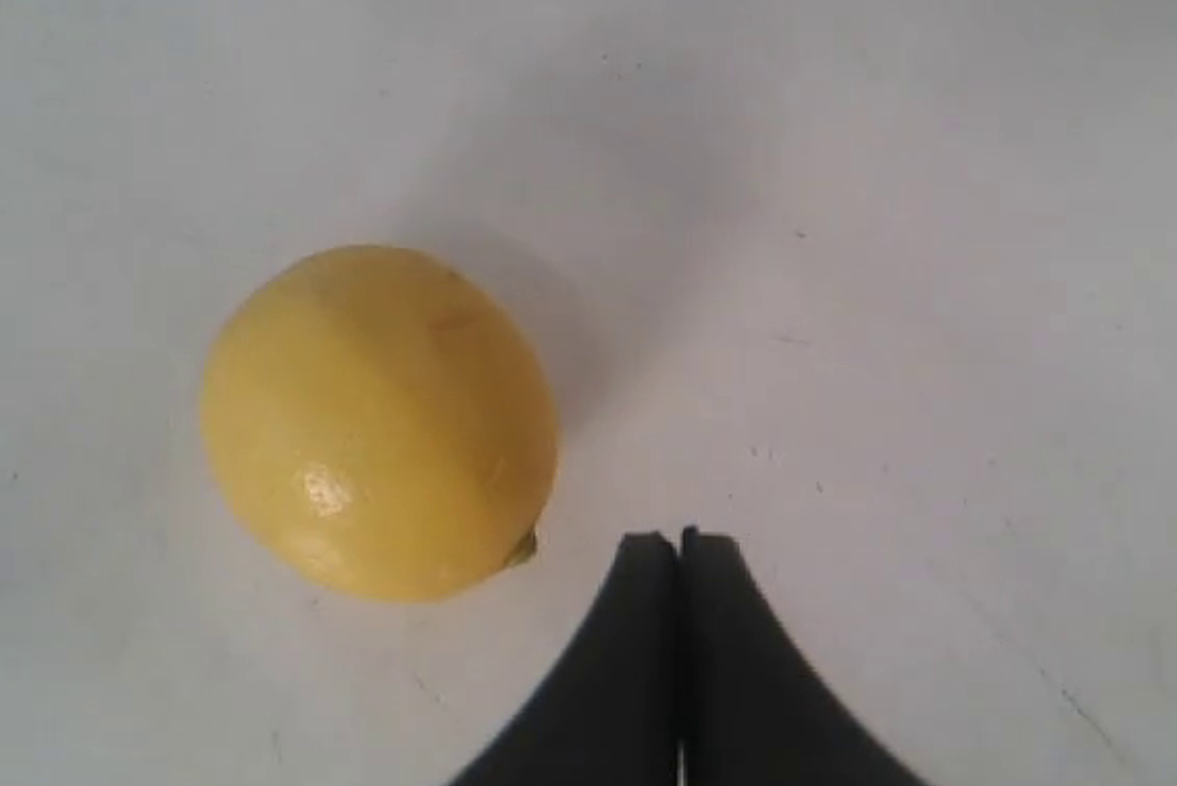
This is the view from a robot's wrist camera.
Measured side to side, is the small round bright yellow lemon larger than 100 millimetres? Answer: No.
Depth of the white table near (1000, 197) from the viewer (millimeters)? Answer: About 255 millimetres.
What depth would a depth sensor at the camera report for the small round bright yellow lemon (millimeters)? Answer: About 161 millimetres.
